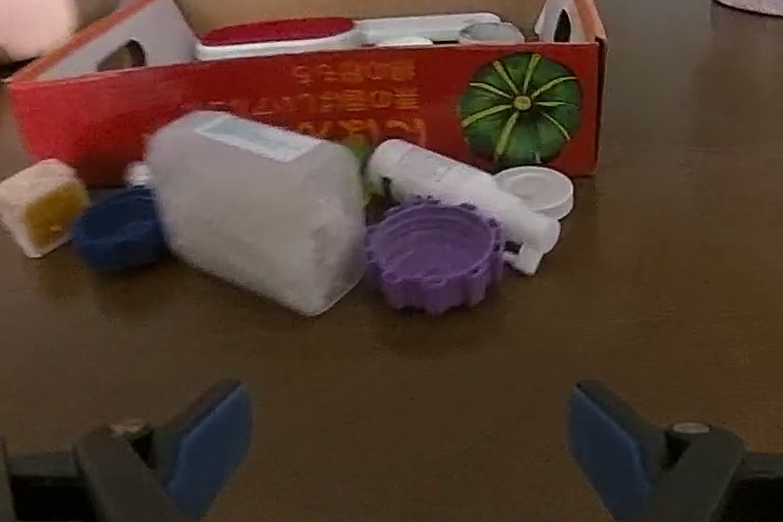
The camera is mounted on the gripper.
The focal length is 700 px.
Find a red cardboard box and give the pixel.
=> (318, 98)
Where in the image do you see a white bottle, and how far from the camera (in mm)?
=> (458, 186), 291mm
Set the gripper width for the purple lid: how wide is it? Roughly is fine.
=> roughly 52mm
